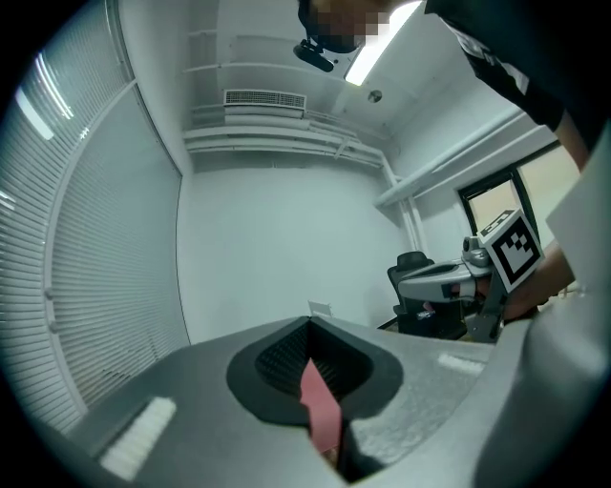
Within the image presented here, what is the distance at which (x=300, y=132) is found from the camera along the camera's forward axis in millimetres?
1425

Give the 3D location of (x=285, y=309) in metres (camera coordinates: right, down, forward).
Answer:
(-0.193, 0.678, 1.420)

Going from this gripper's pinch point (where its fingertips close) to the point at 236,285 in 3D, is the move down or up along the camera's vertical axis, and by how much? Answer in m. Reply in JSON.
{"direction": "down", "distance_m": 0.350}

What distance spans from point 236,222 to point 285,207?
604mm

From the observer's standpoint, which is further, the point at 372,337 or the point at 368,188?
the point at 368,188

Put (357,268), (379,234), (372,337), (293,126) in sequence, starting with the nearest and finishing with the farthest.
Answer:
(372,337) < (293,126) < (357,268) < (379,234)

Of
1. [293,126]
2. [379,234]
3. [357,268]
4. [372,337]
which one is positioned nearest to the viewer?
[372,337]

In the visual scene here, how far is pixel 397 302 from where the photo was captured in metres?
1.871

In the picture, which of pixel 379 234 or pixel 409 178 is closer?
pixel 409 178

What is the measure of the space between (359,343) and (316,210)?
1.822 metres

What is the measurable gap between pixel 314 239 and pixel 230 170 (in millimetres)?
1397

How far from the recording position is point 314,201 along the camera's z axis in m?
1.837

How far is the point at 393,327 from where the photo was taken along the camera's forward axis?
5.541ft

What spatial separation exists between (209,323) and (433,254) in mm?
2910

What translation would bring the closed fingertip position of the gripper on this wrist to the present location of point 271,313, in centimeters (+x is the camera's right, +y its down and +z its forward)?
(-34.1, 64.5, 125.2)

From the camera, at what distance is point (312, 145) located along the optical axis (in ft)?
5.348

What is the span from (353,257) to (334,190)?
39.44 inches

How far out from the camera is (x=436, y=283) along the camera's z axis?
0.137 meters

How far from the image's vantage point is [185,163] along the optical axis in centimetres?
121.9

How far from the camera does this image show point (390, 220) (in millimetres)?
2209

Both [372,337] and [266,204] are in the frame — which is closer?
[372,337]

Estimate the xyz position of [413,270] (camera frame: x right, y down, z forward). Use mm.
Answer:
(1071, 252, 1201)

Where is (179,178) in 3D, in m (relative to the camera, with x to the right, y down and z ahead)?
(-1.290, -0.682, 1.123)

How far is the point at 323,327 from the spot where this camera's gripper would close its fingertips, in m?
0.021

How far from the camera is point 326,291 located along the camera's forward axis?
1608 mm

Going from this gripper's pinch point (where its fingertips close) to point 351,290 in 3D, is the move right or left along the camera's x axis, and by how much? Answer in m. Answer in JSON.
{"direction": "right", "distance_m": 0.584}

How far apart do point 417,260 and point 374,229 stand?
0.938m
